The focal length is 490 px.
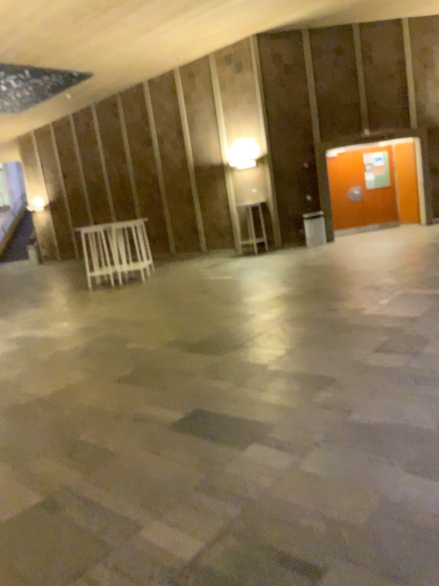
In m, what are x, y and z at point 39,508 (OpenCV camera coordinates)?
(-0.82, 1.01, 2.24)

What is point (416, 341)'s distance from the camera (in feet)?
12.1

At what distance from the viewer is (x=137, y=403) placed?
3.32 metres

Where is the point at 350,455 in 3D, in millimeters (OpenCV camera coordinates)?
(610, 783, 2281)

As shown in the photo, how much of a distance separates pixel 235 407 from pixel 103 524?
1.16 metres

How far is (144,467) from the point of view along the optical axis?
2.47 m

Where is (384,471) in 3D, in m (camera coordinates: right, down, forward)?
(0.71, 0.80, 2.12)

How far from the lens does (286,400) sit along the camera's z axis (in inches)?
119

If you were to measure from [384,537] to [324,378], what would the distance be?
1.61 meters

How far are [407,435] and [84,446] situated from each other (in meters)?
1.75

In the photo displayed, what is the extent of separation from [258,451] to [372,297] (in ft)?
9.71

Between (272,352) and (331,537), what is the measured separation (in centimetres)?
229

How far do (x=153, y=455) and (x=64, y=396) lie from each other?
1374 mm

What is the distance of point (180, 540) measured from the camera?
186 cm

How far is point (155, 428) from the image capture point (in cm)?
290

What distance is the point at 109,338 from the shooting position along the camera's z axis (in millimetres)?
4934

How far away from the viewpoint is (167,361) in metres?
4.13

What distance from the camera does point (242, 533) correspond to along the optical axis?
184 cm
